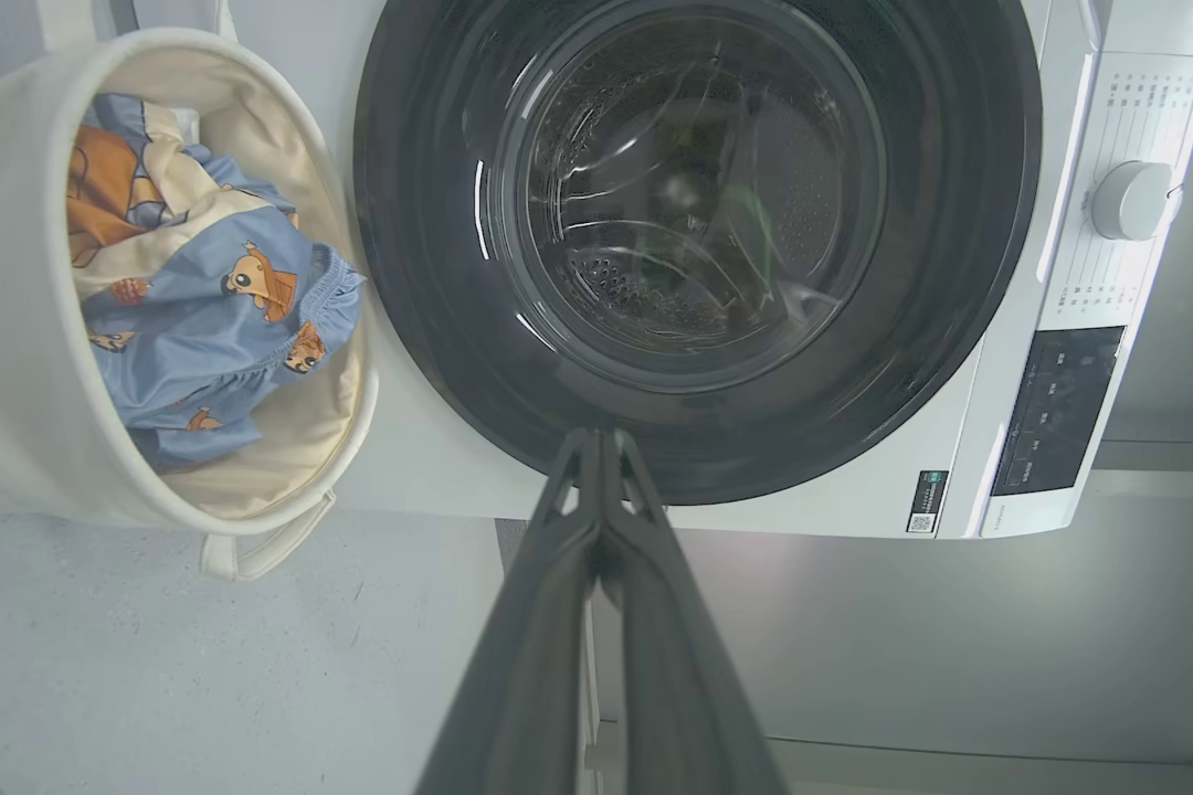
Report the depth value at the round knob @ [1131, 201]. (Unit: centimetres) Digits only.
36.6
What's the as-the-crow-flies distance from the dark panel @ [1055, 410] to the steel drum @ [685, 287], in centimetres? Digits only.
32.7
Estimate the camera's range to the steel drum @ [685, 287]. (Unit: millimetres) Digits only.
466
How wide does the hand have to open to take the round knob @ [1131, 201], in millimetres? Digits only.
51
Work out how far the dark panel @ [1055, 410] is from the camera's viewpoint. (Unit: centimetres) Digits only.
44.3
